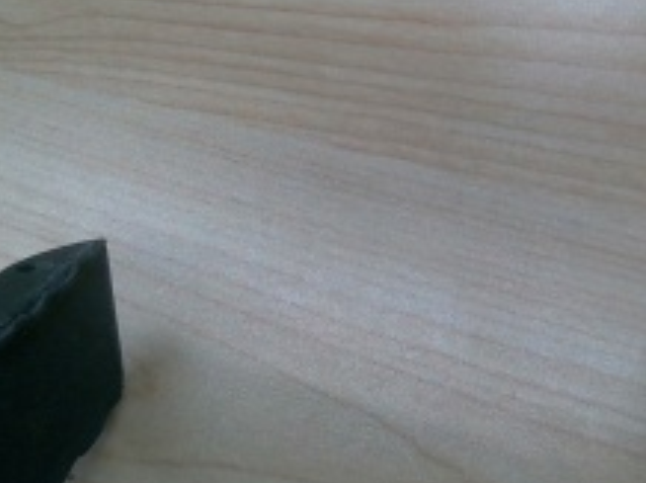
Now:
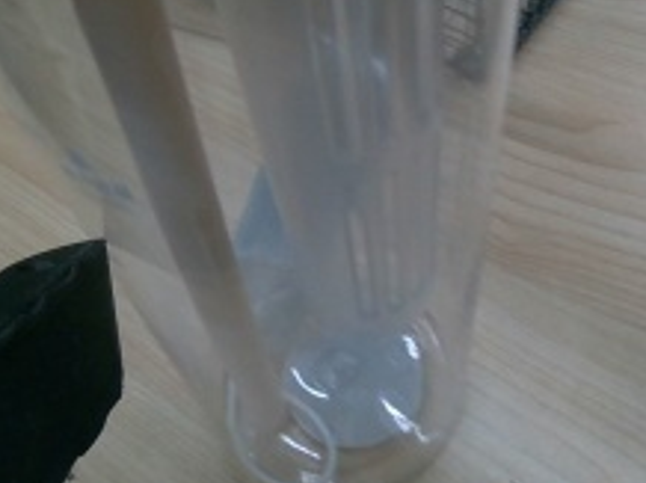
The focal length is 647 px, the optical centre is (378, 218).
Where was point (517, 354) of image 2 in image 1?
[9, 198]
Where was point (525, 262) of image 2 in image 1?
[41, 49]
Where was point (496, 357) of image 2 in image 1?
out of view
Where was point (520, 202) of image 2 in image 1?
out of view
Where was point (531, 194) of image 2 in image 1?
out of view
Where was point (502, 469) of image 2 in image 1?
out of view
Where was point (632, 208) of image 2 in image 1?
out of view
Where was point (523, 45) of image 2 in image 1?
out of view
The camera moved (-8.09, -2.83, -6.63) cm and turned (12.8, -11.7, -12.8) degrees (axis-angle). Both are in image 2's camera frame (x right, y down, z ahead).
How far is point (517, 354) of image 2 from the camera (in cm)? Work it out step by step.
Match in image 1: (9, 198)
Lens distortion: small
Without the rotation = (9, 198) rotated by (-12.8, 11.7, 12.8) degrees = (163, 277)
Disparity in x = 163 − 517 = -354 px
Pixels from centre = 163 − 378 = -215 px
Depth = (focal length × move right − pixels from centre × move ahead) ÷ disparity = (647 × (-8.09) − (-215) × (-6.63)) ÷ (-354) = (-5234.23 − 1425.45) ÷ (-354) = -6659.68 ÷ (-354) = 18.8 cm
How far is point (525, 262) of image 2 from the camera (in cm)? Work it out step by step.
Match in image 1: (41, 49)
Lens distortion: small
Without the rotation = (41, 49) rotated by (-12.8, 11.7, 12.8) degrees = (228, 155)
Disparity in x = 228 − 525 = -297 px
Pixels from centre = 228 − 378 = -150 px
Depth = (focal length × move right − pixels from centre × move ahead) ÷ disparity = (647 × (-8.09) − (-150) × (-6.63)) ÷ (-297) = (-5234.23 − 994.5) ÷ (-297) = -6228.73 ÷ (-297) = 21.0 cm
